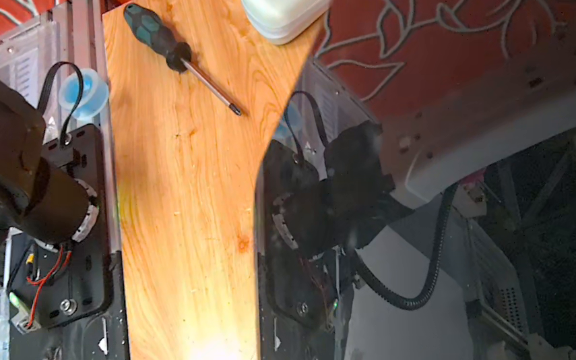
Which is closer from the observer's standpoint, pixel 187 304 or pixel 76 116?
pixel 187 304

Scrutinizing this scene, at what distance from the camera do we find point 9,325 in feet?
1.375

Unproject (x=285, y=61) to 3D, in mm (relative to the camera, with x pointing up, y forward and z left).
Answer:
(106, 472, 2)

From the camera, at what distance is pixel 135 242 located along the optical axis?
42.5 cm

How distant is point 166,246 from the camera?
0.412m

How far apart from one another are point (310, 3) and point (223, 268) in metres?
0.246

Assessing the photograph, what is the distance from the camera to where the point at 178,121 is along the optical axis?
18.87 inches

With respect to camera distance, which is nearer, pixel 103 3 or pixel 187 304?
pixel 187 304

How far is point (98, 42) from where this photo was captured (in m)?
0.582

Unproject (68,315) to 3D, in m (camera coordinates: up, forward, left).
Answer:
(-0.115, 0.399, 0.197)

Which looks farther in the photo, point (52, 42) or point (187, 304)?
point (52, 42)

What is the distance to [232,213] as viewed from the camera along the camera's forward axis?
40.7 centimetres

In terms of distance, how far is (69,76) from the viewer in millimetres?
532

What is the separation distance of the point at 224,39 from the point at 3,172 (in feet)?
0.858

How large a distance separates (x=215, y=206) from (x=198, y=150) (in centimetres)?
6.5

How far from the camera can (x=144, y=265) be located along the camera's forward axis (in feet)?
1.341

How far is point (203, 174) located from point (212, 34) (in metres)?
0.166
